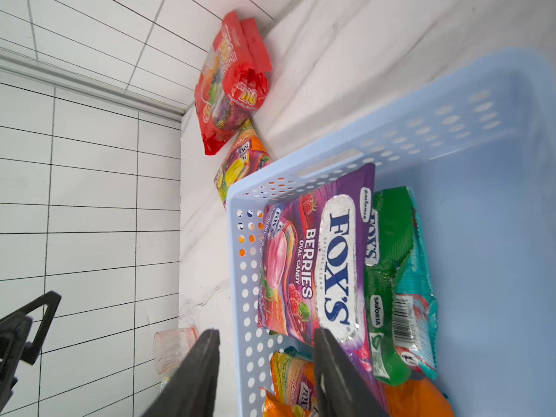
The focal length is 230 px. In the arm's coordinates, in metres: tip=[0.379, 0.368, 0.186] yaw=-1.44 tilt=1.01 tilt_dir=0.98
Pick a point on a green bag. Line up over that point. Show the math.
Green bag: pixel (389, 289)
Going straight down, the gripper lands at: (396, 296)
Gap right in the picture: about -0.004 m
Gap up in the picture: about 0.005 m
Picture right, in the arm's axes = (cos(yaw), sin(yaw)) = (cos(-1.44), sin(-1.44)) = (0.130, -0.991)
Picture up, in the arm's axes = (-sin(yaw), cos(yaw)) = (0.991, 0.130)
Move = gap right * picture right + gap up * picture up = -0.004 * (0.130, -0.991) + 0.005 * (0.991, 0.130) = (0.004, 0.005) m
Goal = tip + move = (0.379, 0.368) + (0.004, 0.005) = (0.383, 0.373) m
Distance to move = sqrt(0.004^2 + 0.005^2) = 0.006 m
Lined up before moving (within 0.02 m)? 0.006 < 0.02, so yes
